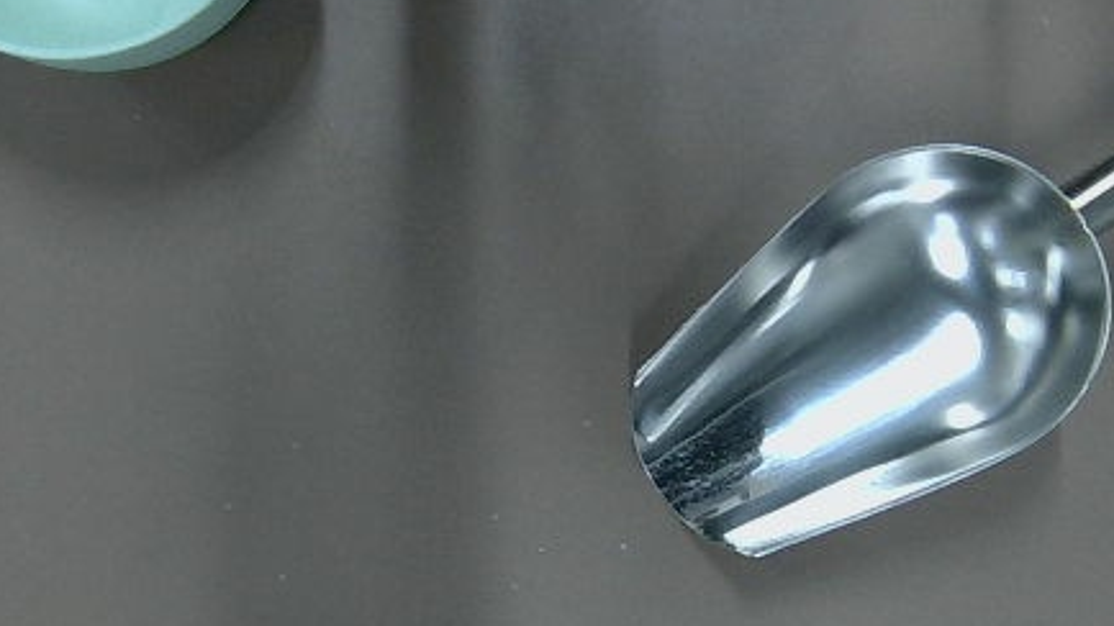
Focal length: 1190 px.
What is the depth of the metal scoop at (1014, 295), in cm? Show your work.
True span ≈ 8.9 cm
Edge pixels: (952, 146), (1065, 416)
Apparent span = √((1065 - 952)² + (416 - 146)²) = 293 px
Depth = focal length · true span / apparent span = 1190 · 8.9 / 293 = 36.1 cm
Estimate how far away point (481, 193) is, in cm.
40.7
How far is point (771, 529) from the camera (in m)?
0.378
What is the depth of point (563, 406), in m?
0.400
